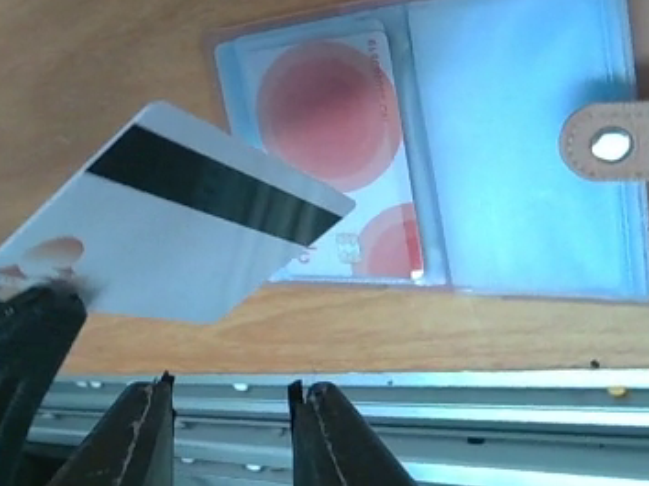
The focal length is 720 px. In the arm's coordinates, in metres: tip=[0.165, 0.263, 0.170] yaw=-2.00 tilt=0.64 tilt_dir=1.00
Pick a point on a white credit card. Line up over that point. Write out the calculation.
White credit card: at (182, 217)
Spot straight below the gripper: (541, 134)
Offset right in the picture ≈ -0.040 m
Offset up in the picture ≈ 0.004 m
Picture right, in the arm's axes = (cos(yaw), sin(yaw)) = (cos(-2.00), sin(-2.00)) = (-0.416, -0.909)
Picture up, in the arm's axes = (-sin(yaw), cos(yaw)) = (0.909, -0.416)
Move = offset right × picture right + offset up × picture up = -0.040 × (-0.416, -0.909) + 0.004 × (0.909, -0.416) = (0.020, 0.035) m
Target = tip + move = (0.165, 0.263) + (0.020, 0.035) = (0.185, 0.298) m
Length of the move = √(0.020² + 0.035²) = 0.040 m
Lined up before moving (within 0.02 m)? 0.040 ≥ 0.02, so no
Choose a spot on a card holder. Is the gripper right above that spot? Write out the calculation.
Card holder: at (512, 125)
Spot straight below the gripper: (541, 134)
Offset right in the picture ≈ -0.008 m
Offset up in the picture ≈ 0.001 m
Picture right, in the arm's axes = (cos(yaw), sin(yaw)) = (cos(-2.00), sin(-2.00)) = (-0.416, -0.909)
Picture up, in the arm's axes = (-sin(yaw), cos(yaw)) = (0.909, -0.416)
Move = offset right × picture right + offset up × picture up = -0.008 × (-0.416, -0.909) + 0.001 × (0.909, -0.416) = (0.004, 0.007) m
Target = tip + move = (0.165, 0.263) + (0.004, 0.007) = (0.169, 0.270) m
Length of the move = √(0.004² + 0.007²) = 0.008 m
Lined up (within 0.02 m)? 0.008 < 0.02, so yes
